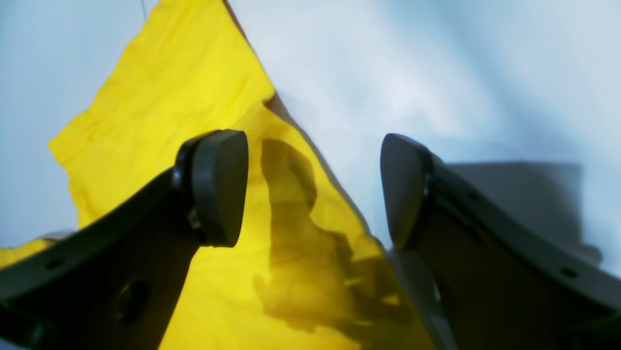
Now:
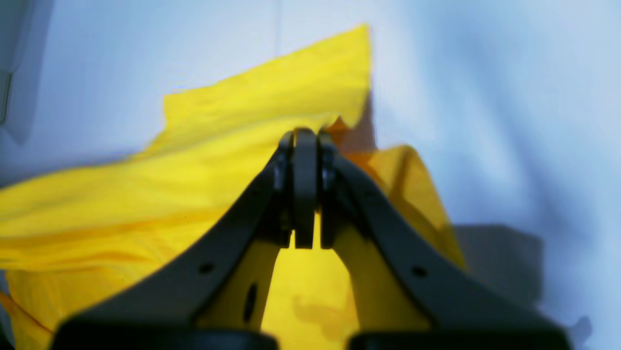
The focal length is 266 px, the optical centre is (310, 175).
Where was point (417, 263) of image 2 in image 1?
on the gripper
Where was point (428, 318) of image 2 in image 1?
on the gripper
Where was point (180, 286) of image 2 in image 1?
on the gripper
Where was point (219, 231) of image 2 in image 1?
on the gripper
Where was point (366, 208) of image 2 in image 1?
on the gripper
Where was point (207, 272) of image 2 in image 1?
on the gripper
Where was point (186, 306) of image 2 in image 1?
on the gripper
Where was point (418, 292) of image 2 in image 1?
on the gripper
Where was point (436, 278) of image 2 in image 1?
on the gripper
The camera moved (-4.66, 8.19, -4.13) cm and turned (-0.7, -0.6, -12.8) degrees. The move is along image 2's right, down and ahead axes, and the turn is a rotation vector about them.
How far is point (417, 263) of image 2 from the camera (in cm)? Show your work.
In image 1: it moves with the camera, so can't triangulate
Depth by eye ~ 5.9 cm
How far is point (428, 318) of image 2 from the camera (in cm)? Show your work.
In image 1: it moves with the camera, so can't triangulate
Depth by eye ~ 4.7 cm
